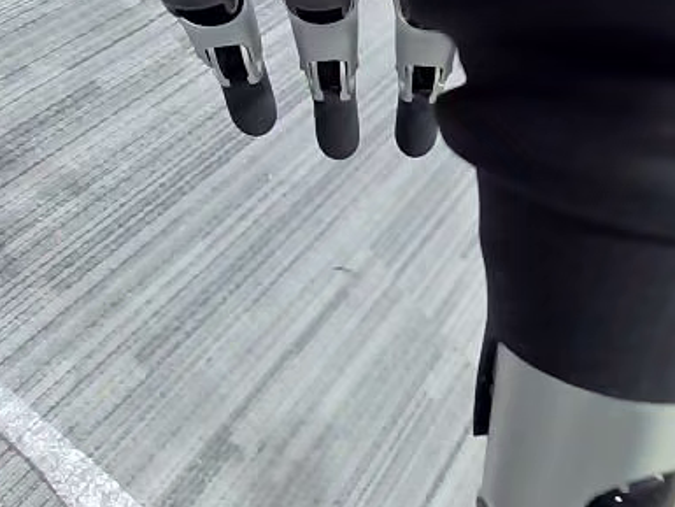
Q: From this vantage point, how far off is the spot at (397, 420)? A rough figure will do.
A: Approximately 0.71m
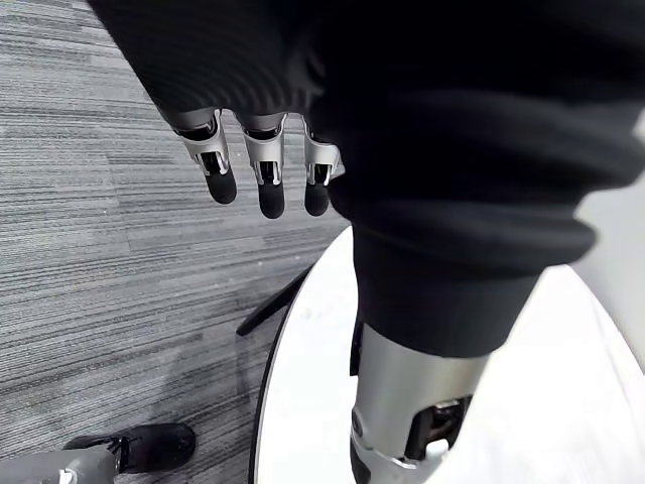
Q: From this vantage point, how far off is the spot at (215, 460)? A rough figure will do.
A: Approximately 0.53m
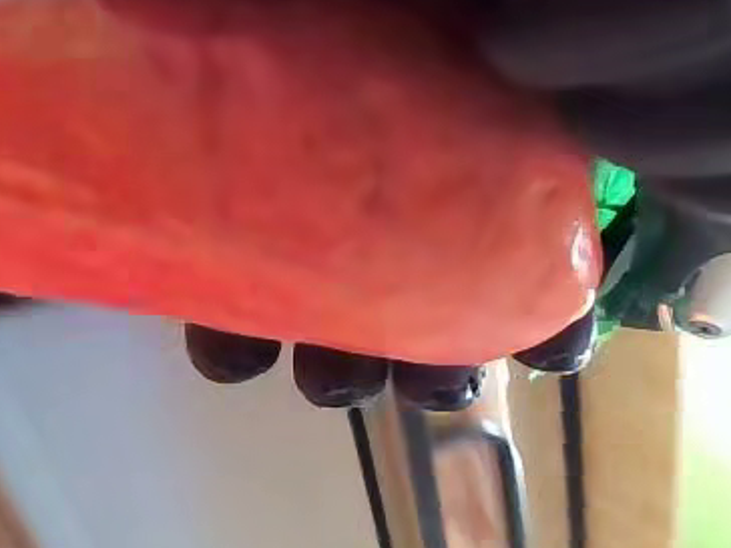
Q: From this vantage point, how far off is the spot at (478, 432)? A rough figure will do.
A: Approximately 0.47m
